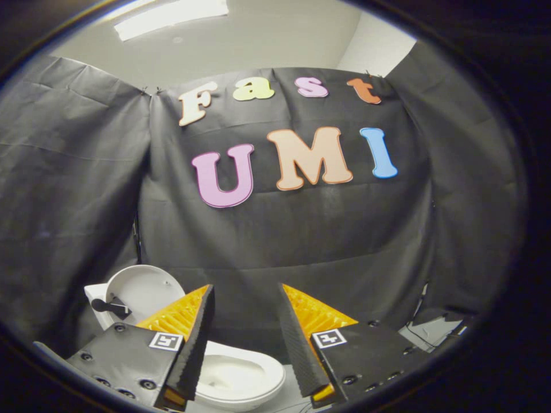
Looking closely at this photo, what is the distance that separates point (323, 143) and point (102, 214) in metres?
1.043

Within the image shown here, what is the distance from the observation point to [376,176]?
78.1 cm

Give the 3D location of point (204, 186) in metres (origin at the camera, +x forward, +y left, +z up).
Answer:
(0.814, 0.321, 0.110)

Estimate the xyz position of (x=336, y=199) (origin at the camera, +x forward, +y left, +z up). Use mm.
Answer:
(771, -258, 33)

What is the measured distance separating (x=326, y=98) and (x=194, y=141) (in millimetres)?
765

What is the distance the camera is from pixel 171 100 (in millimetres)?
904

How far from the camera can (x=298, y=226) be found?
767 millimetres

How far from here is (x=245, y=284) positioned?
2.416ft

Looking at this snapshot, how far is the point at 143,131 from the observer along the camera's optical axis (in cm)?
82.9

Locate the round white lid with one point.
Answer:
(143,289)

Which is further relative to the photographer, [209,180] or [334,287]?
[209,180]

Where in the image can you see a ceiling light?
(169, 14)

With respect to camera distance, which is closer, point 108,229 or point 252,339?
point 108,229

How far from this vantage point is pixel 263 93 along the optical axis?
84.9 centimetres

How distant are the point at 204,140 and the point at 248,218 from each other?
512 mm

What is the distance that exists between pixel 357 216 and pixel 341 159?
294 millimetres

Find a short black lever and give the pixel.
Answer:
(109, 306)

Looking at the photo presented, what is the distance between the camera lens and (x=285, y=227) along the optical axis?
0.769 meters

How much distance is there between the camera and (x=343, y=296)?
2.358ft
